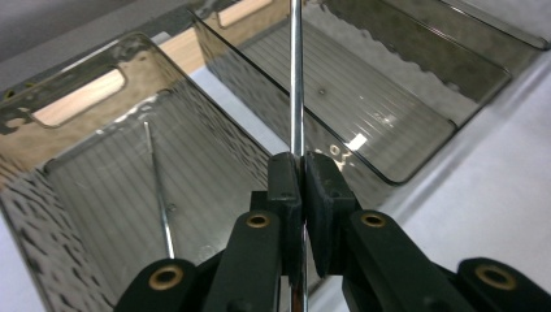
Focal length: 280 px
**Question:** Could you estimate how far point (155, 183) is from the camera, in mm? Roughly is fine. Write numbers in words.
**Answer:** two hundred sixty-seven millimetres

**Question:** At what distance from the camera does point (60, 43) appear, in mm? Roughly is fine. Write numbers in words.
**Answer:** four hundred ten millimetres

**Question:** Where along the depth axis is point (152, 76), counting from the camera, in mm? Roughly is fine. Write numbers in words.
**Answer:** three hundred millimetres

